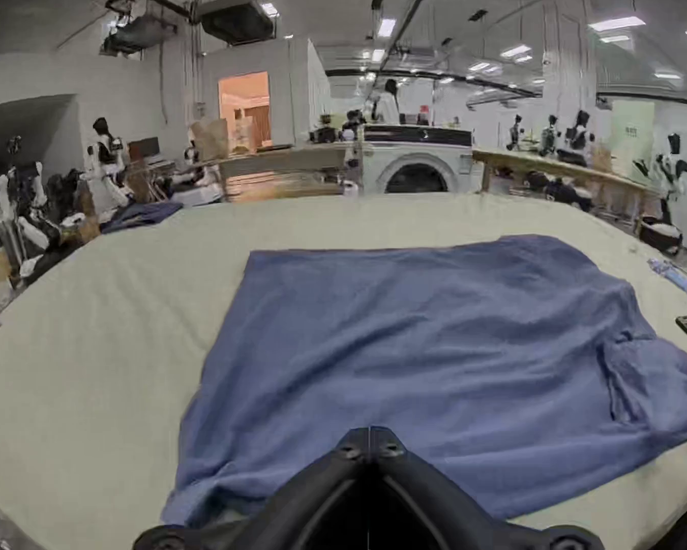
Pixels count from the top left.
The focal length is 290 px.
d(the surface at [529, 521], the surface at [454, 399]): 122 mm
the surface at [309, 327] depth (from camera): 314 mm
the surface at [402, 468] distance to camera: 79 mm
farthest of the surface at [379, 299] and the surface at [454, 399]: The surface at [379, 299]
camera depth of the surface at [419, 444]: 188 mm
dist the surface at [309, 327] to the surface at [419, 444]: 172 mm
the surface at [529, 521] z distance from camera: 119 mm
estimated depth of the surface at [272, 456]: 186 mm
